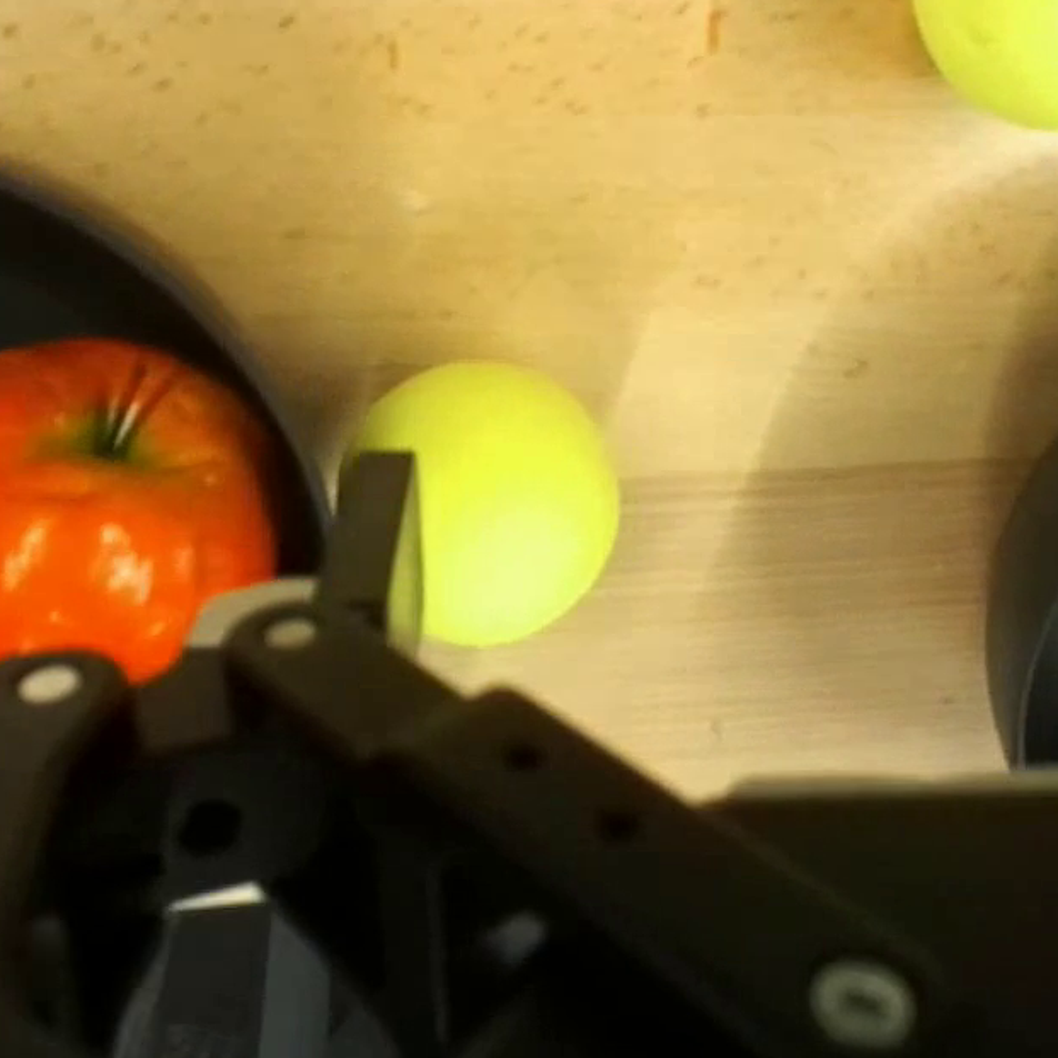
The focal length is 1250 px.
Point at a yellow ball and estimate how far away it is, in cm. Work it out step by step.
Pixel: (520, 501)
Opposite edges: (446, 365), (548, 623)
Size in pixels = sqrt((548 - 446)^2 + (623 - 365)^2) = 277 px
Physical size: about 5.7 cm
Depth = focal length * physical size / size in pixels = 1250 * 5.7 / 277 = 25.7 cm
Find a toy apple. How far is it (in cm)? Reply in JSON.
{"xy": [58, 513], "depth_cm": 21.1}
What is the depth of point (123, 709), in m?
0.10
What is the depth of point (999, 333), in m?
0.30
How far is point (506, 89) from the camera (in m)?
0.26
